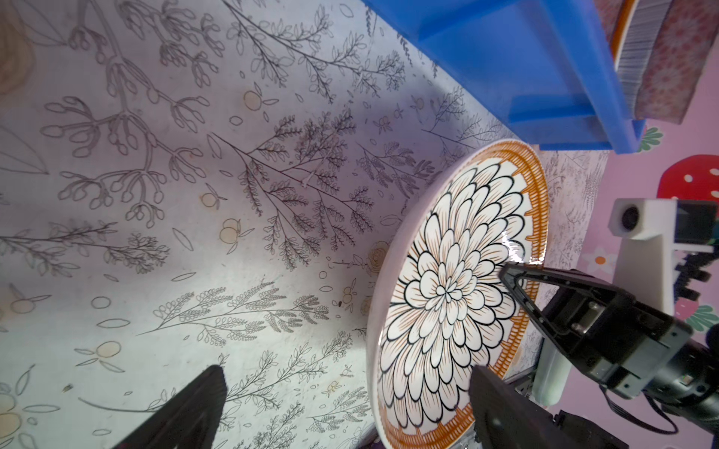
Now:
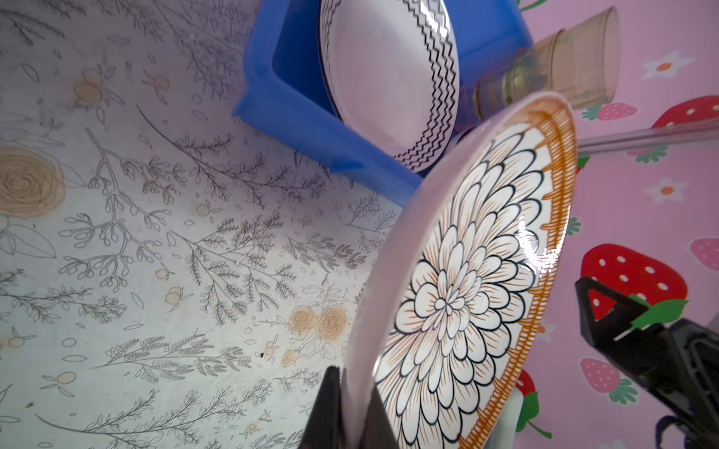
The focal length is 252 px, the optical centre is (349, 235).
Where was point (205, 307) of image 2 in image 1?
[270, 247]
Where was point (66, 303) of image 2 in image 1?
[83, 246]
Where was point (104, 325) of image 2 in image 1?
[144, 276]
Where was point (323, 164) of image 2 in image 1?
[402, 35]
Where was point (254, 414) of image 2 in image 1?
[335, 370]
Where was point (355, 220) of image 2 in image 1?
[437, 126]
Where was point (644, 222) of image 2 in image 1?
out of view
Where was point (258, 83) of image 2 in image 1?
out of view
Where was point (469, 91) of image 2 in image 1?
out of view
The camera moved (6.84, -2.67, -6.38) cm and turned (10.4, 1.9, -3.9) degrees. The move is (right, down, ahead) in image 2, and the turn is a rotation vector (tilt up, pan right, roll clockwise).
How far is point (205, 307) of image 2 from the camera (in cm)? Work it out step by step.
In image 1: (270, 247)
Lens distortion: small
Without the rotation = (270, 247) rotated by (-10.4, -1.9, 3.9) degrees = (256, 288)
Disparity in x = 256 - 205 = 51 px
Pixels from centre = 256 - 349 = -93 px
Depth = (focal length * move right - pixels from centre * move ahead) / disparity = (252 * 6.84 - (-93) * (-6.38)) / 51 = (1723.68 - 593.34) / 51 = 1130.34 / 51 = 22.2 cm
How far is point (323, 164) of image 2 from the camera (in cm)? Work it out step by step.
In image 1: (402, 35)
Lens distortion: small, but non-square pixels can throw off triangulation
Depth ~ 26.0 cm
